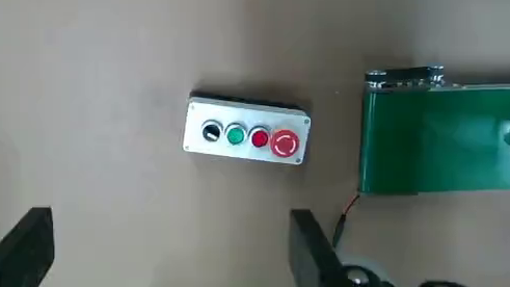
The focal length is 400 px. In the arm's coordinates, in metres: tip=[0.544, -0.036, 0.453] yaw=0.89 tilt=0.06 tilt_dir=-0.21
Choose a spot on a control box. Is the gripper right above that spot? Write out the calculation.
Control box: at (230, 128)
Spot straight below the gripper: (187, 64)
Offset right in the picture ≈ 0.058 m
Offset up in the picture ≈ -0.079 m
Picture right, in the arm's axes = (cos(yaw), sin(yaw)) = (cos(0.89), sin(0.89)) = (0.629, 0.777)
Picture up, in the arm's axes = (-sin(yaw), cos(yaw)) = (-0.777, 0.629)
Move = offset right × picture right + offset up × picture up = 0.058 × (0.629, 0.777) + (-0.079) × (-0.777, 0.629) = (0.098, -0.005) m
New position = tip + move = (0.544, -0.036) + (0.098, -0.005) = (0.642, -0.041) m
Distance to move = √(0.098² + (-0.005)²) = 0.098 m
Lined up (within 0.02 m)? 0.098 ≥ 0.02, so no
